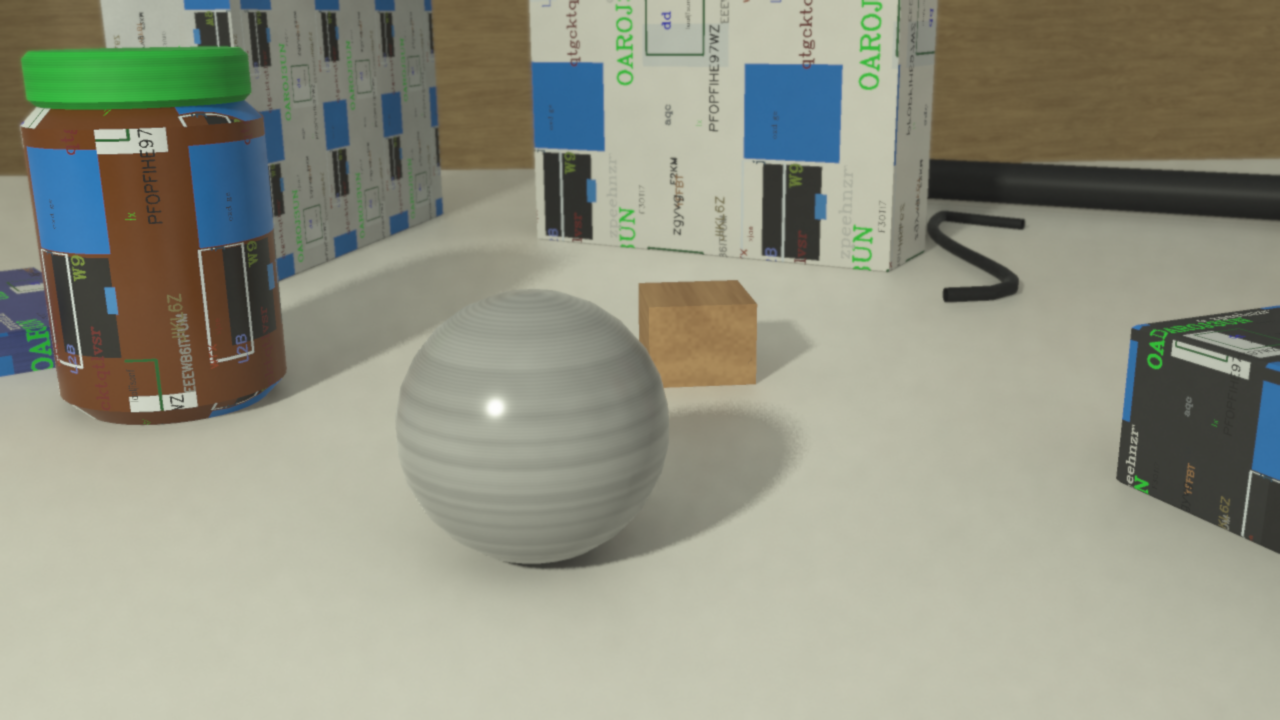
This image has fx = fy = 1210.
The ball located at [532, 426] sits 228 mm from the camera.
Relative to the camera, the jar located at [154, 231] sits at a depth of 331 mm.
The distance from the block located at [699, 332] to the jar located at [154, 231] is 160 mm.
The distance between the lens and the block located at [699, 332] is 377 mm.
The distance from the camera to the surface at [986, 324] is 454 mm.
